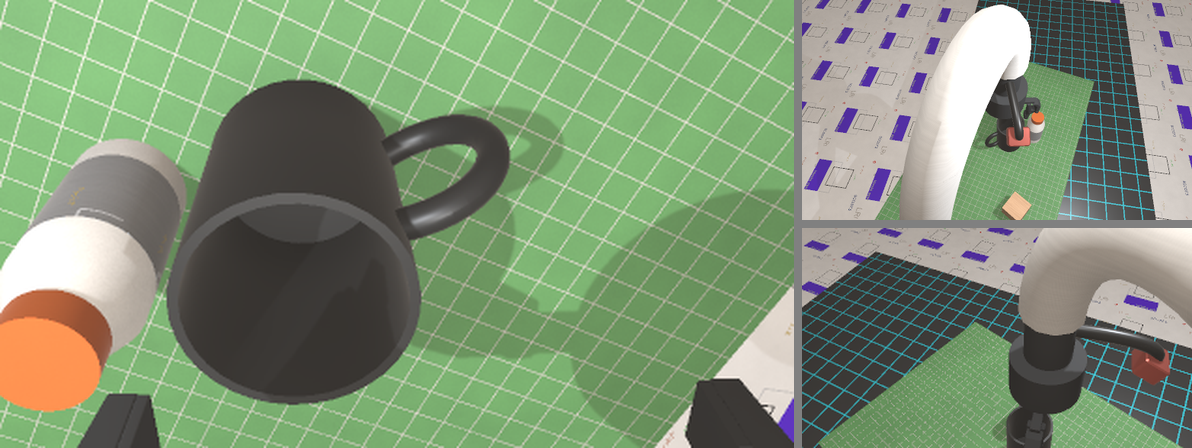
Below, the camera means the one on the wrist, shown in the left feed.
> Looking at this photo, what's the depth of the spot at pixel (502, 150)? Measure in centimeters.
21.6 centimeters.
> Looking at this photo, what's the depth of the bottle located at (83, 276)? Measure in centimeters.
20.1 centimeters.
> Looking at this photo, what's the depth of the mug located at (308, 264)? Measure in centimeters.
27.8 centimeters.
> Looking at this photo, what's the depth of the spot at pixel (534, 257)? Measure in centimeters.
31.0 centimeters.
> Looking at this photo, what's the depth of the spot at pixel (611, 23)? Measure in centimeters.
26.7 centimeters.
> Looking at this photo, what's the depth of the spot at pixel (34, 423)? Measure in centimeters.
32.7 centimeters.
